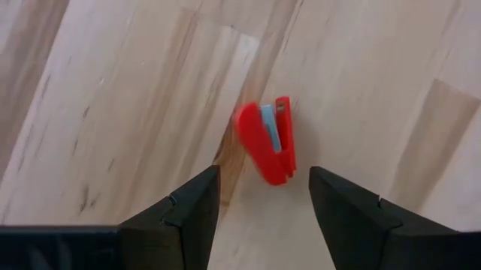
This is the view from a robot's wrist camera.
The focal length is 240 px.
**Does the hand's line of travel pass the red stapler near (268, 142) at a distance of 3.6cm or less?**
Yes.

